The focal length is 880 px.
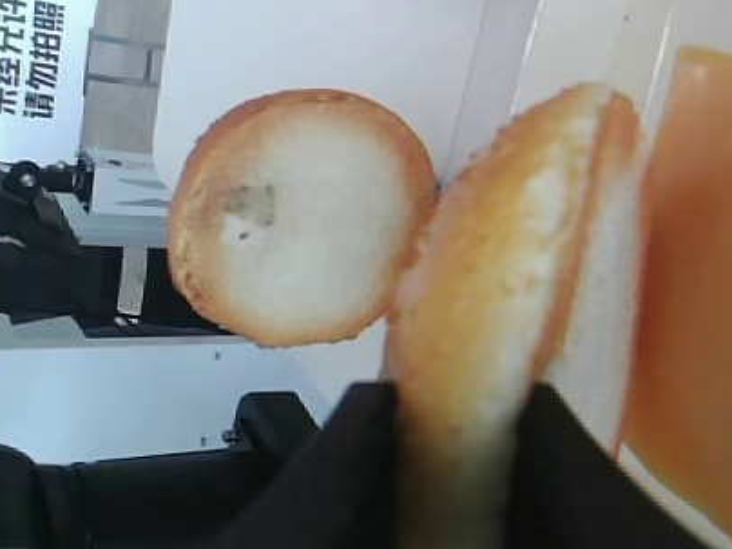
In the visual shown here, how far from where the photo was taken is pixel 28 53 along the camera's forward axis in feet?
9.041

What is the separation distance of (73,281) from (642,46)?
2.249 metres

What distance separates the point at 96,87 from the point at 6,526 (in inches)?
110.79

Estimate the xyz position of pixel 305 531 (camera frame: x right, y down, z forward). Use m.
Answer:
(-0.005, 0.023, 0.082)

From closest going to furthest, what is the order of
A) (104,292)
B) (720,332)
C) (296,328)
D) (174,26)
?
(720,332) → (296,328) → (174,26) → (104,292)

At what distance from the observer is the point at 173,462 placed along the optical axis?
1.506ft

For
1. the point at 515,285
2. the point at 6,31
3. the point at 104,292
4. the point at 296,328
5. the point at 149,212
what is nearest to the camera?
the point at 515,285

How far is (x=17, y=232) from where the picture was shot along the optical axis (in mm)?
1132

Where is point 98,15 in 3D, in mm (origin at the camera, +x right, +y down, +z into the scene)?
(-820, -803, 2838)

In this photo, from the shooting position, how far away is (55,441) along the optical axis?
934 millimetres

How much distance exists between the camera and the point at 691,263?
0.167 meters

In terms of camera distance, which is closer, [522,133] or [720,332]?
[522,133]

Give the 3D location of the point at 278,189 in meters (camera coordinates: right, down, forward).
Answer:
(-0.029, -0.029, 0.302)

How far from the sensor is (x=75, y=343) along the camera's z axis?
37.14 inches

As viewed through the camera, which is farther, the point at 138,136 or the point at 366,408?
the point at 138,136

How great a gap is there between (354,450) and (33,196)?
119.6 cm

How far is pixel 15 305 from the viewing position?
7.594 feet

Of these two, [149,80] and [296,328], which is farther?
[149,80]

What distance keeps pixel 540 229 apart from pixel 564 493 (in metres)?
0.037

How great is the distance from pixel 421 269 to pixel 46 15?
289.6 centimetres

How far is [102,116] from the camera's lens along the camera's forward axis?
3068 millimetres

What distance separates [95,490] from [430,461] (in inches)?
13.91

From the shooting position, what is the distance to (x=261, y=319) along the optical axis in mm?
319
